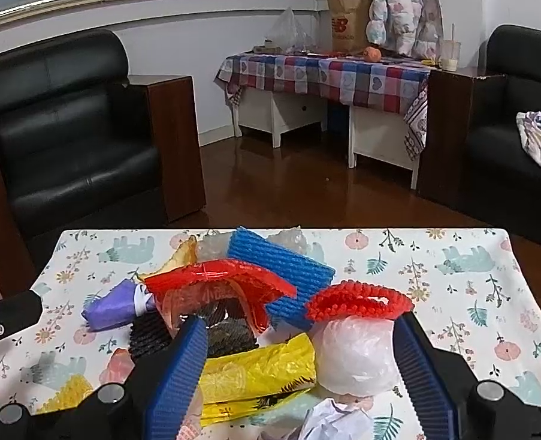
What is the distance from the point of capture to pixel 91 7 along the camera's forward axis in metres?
1.427

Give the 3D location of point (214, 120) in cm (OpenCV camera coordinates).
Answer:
(-35.4, -62.0, 224.2)

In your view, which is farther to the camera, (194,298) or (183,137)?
(183,137)

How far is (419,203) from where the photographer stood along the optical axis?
4.753ft

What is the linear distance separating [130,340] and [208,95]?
2.065 meters

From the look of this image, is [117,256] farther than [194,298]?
Yes

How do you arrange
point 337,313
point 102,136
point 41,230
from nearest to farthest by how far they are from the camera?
point 337,313
point 41,230
point 102,136

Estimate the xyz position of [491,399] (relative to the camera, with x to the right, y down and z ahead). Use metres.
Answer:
(0.048, 0.040, 0.064)

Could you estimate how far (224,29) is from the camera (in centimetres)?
200.4

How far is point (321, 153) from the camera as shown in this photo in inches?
78.27

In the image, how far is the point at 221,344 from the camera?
255 mm

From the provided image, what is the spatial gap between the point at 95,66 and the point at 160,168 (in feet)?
2.203

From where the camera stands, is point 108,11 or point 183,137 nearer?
point 183,137

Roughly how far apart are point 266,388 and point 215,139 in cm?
218.8

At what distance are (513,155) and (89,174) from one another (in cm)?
142.0

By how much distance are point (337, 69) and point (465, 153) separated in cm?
69.9

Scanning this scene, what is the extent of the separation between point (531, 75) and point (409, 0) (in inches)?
26.70

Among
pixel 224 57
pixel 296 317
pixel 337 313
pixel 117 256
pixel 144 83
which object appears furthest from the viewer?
pixel 224 57

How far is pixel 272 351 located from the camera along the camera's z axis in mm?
230

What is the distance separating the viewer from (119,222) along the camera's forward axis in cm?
123.4

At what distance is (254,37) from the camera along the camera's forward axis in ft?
7.121

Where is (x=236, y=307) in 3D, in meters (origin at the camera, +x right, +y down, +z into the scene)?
(-0.025, 0.063, 0.264)

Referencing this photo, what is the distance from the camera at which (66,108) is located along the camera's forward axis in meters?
1.350
